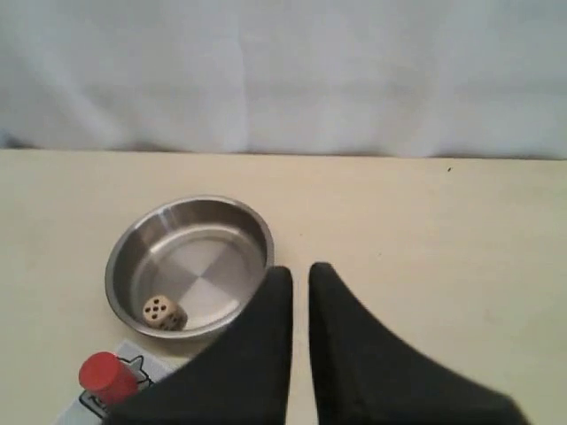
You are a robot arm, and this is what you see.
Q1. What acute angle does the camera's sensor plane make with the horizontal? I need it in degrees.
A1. 40

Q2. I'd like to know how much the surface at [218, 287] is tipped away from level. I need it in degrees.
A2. 1

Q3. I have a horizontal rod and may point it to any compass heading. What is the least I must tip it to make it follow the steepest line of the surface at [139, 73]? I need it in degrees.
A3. 86

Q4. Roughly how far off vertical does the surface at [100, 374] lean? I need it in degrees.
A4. 86

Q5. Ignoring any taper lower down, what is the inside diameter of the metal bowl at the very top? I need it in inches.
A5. 6

